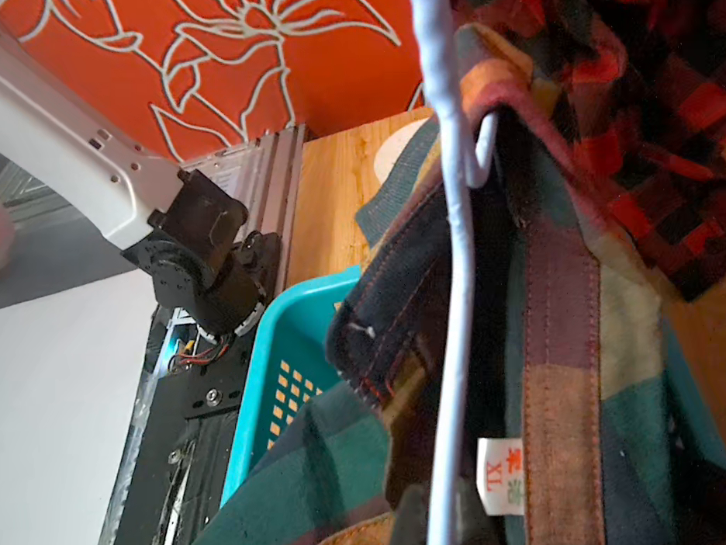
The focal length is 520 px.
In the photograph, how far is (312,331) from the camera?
1.359 feet

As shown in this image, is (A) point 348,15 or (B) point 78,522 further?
(A) point 348,15

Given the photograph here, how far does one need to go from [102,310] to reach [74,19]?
0.337 meters

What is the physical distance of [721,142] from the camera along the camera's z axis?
419mm

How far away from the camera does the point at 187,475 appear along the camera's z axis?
47.5 centimetres

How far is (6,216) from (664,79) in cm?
82.5

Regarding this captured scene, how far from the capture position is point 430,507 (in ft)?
0.298

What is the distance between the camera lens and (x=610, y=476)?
0.128m

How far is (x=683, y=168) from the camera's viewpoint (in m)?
0.402

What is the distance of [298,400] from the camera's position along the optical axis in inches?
15.40

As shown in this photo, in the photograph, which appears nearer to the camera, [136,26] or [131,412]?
[131,412]

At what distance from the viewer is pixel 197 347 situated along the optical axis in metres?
0.548

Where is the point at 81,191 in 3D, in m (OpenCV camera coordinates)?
(-0.203, -0.059, 0.419)

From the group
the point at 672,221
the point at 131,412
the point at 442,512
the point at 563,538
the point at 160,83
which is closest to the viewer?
the point at 442,512

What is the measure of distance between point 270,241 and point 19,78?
0.281 meters

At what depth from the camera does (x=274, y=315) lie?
39.5 centimetres

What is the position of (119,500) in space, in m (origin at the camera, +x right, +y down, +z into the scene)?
(-0.195, 0.171, 0.488)

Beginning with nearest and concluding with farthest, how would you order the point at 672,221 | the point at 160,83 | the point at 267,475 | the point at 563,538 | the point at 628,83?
the point at 563,538 → the point at 267,475 → the point at 628,83 → the point at 672,221 → the point at 160,83

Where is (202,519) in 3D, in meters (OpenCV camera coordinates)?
(-0.118, 0.174, 0.446)

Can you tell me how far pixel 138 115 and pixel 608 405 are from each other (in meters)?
0.783

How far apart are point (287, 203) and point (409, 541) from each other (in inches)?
23.73

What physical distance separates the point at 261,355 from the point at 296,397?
0.128 feet

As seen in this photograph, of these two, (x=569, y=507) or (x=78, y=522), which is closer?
(x=569, y=507)
